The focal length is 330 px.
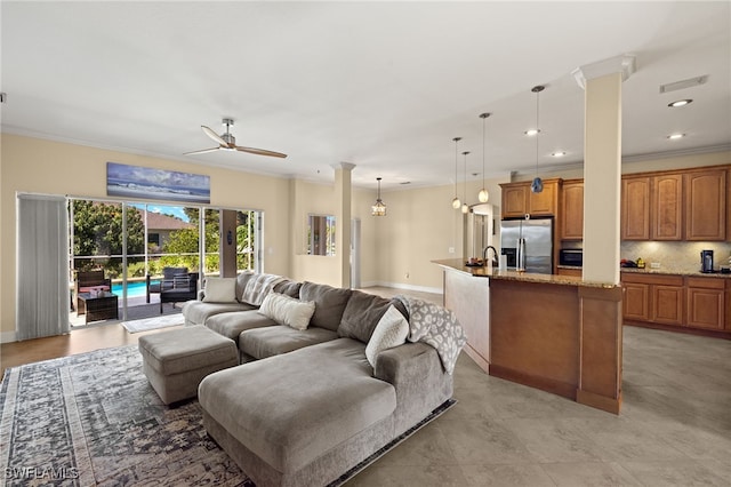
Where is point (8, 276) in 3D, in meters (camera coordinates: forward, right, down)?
(4.48, -4.84, 0.44)

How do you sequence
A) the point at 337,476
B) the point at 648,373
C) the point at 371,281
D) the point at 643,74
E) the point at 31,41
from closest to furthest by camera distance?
the point at 337,476 → the point at 31,41 → the point at 643,74 → the point at 648,373 → the point at 371,281

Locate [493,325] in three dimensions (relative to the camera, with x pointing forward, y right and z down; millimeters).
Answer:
(3459, 1344, 854)

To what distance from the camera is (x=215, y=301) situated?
15.5ft

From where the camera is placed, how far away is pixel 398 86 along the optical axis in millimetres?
3146

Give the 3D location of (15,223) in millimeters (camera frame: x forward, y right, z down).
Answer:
(4488, -4751, -271)

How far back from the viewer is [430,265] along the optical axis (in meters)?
8.82

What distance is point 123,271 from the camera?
5.47 metres

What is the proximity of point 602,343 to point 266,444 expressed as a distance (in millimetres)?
2714

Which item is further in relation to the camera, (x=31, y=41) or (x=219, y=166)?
(x=219, y=166)

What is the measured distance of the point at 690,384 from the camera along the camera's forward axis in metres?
3.24

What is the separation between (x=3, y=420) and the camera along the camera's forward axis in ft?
8.46

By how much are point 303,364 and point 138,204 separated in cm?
491

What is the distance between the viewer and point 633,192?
5.47 meters

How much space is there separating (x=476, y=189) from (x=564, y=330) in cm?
543

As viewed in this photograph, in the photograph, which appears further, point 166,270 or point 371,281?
point 371,281

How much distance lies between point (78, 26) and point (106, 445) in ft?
9.49

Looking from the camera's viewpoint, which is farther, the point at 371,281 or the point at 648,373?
the point at 371,281

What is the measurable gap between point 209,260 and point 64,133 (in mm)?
2904

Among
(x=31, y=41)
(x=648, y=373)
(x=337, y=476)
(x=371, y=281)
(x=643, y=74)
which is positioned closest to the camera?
(x=337, y=476)

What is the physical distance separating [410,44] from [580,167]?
5326 millimetres

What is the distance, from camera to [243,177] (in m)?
6.86

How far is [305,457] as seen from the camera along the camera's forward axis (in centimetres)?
167
